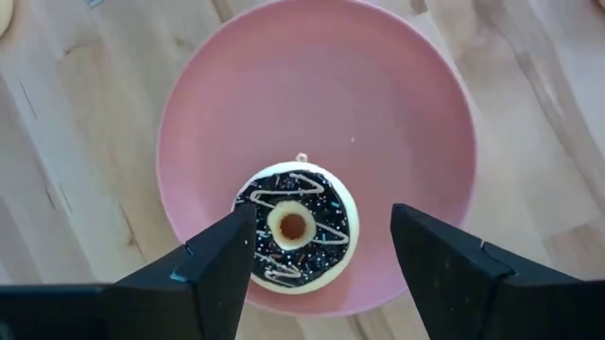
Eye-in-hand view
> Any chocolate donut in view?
Yes
